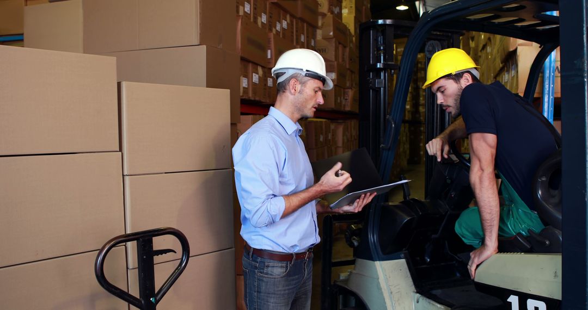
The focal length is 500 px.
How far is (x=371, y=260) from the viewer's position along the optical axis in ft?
8.48

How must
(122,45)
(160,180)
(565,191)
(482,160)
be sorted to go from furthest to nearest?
(122,45), (160,180), (482,160), (565,191)

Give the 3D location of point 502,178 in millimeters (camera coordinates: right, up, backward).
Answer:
(893, -99, -2125)

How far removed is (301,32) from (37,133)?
3734 mm

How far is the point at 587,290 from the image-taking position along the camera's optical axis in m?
1.50

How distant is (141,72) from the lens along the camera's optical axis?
3182 mm

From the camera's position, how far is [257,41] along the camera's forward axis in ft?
13.8

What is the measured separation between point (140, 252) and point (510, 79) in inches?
122

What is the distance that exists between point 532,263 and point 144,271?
56.1 inches

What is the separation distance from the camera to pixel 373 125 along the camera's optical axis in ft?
12.4

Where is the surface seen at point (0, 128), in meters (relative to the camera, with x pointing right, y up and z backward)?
(-1.09, 0.10, -1.85)

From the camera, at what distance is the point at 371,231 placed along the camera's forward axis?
2621mm

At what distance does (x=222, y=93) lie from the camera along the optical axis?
270 cm

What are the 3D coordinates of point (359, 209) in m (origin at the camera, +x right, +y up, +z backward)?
(0.32, -0.26, -2.39)

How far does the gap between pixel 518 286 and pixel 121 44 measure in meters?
2.68

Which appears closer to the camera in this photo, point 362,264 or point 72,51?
point 362,264

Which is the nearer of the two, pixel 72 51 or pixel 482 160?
pixel 482 160

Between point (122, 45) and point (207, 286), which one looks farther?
point (122, 45)

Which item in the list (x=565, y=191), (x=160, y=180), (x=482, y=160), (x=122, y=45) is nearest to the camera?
(x=565, y=191)

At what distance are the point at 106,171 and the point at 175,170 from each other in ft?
1.19

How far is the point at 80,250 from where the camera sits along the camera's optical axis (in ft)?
6.85

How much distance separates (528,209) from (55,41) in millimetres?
3095

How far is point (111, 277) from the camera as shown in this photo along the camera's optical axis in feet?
7.29
